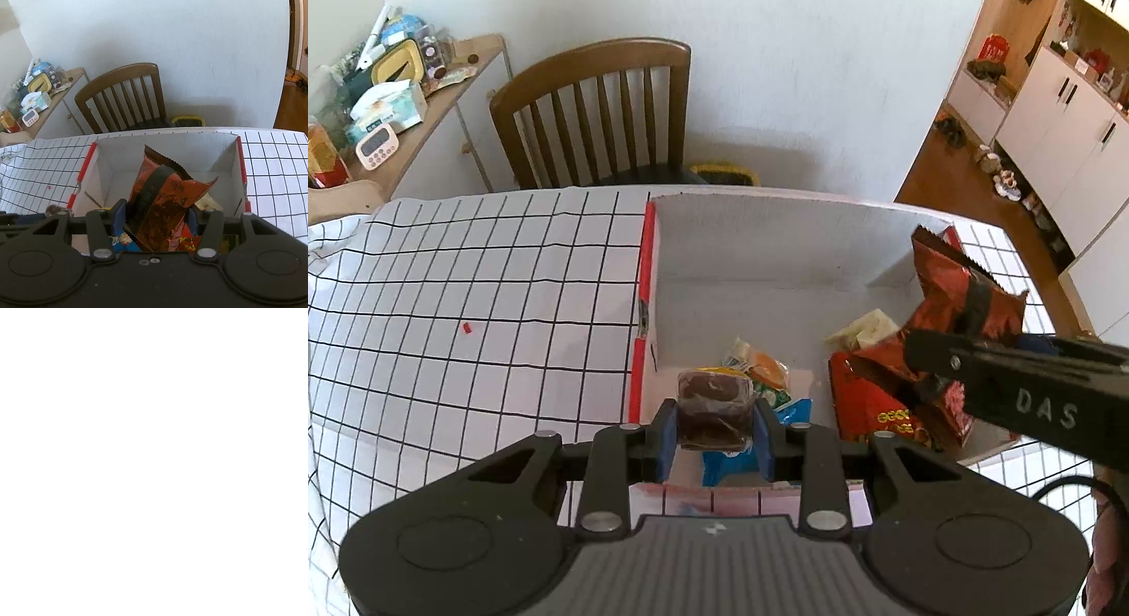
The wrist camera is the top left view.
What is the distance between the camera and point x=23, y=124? about 662mm
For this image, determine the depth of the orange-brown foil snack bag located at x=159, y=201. about 125mm
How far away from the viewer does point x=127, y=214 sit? about 134mm
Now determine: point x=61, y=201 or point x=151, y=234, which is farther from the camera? point x=61, y=201
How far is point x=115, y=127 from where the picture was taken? about 1019mm
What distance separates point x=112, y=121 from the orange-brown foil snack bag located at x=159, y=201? about 932mm
